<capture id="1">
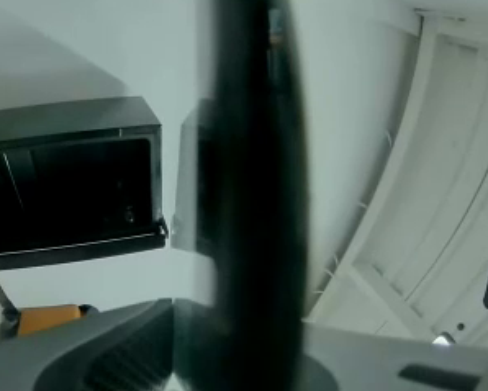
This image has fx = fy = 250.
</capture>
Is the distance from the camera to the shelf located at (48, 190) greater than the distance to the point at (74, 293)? No.
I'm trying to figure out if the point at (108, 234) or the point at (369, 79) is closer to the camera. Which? The point at (108, 234).
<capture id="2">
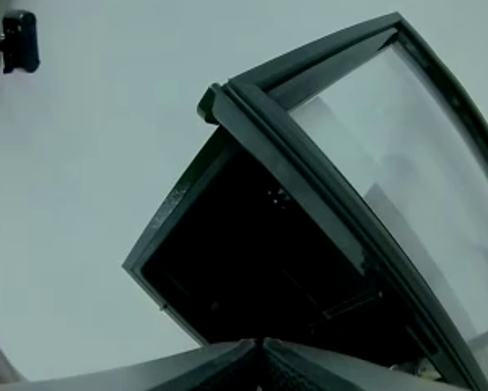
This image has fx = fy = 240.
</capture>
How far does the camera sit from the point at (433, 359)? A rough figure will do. 18 centimeters.
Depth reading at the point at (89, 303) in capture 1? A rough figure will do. 130 centimeters.
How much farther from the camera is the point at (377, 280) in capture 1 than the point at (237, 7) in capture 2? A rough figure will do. 140 centimeters.
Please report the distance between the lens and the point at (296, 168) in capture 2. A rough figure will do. 17 centimeters.
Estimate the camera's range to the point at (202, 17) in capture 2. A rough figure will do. 61 centimeters.
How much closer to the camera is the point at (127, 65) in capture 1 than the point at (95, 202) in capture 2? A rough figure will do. 24 centimeters.
